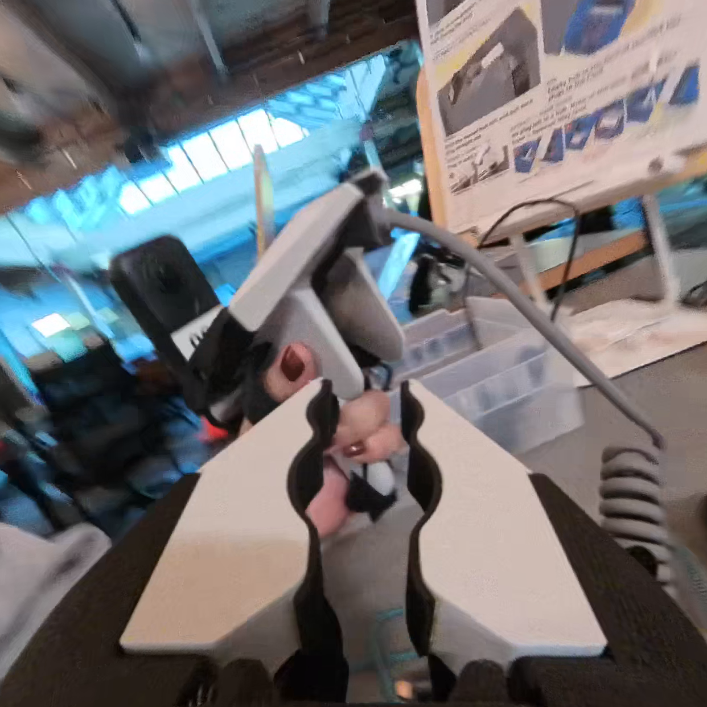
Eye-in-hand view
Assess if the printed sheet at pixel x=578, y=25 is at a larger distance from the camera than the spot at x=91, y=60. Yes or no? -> no
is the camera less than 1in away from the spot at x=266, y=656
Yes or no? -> no
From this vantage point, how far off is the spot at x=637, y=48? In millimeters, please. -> Looks like 435mm.
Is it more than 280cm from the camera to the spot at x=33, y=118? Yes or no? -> yes
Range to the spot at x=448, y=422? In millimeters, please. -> That's 110mm.
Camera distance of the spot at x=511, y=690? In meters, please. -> I'd estimate 0.057m.
